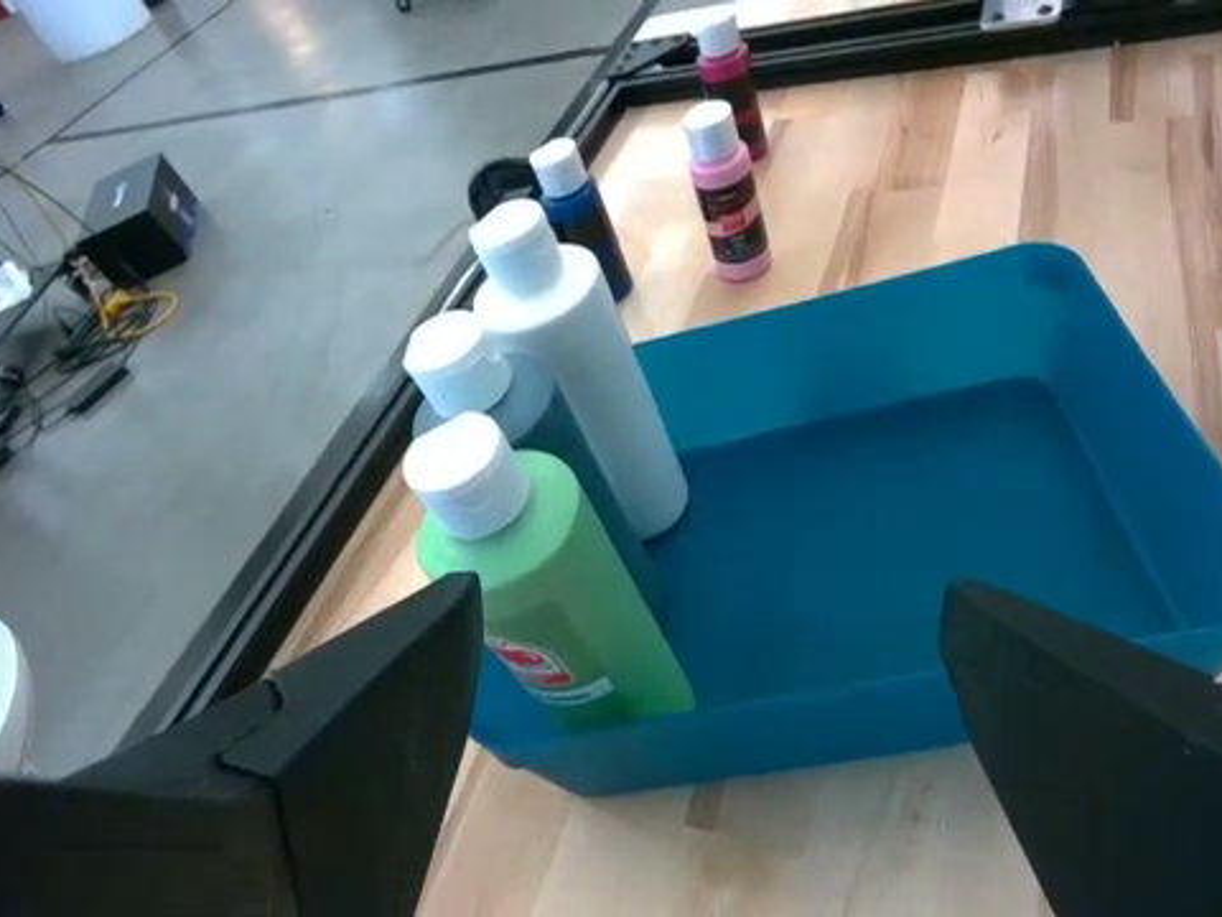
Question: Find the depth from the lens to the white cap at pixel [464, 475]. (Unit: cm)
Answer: It's roughly 21 cm from the lens.

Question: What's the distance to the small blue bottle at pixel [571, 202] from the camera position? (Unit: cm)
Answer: The camera is 47 cm from the small blue bottle at pixel [571, 202].

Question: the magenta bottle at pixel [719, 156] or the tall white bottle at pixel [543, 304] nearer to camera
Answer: The tall white bottle is nearer the lens.

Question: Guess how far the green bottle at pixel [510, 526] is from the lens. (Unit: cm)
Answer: About 22 cm from the camera.

